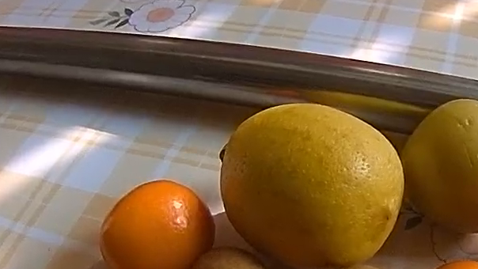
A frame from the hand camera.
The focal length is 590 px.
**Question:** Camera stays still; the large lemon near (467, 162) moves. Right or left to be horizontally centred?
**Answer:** left

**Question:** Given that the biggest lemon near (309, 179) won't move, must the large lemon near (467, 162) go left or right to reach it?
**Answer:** left

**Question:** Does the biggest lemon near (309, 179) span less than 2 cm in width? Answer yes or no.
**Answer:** no

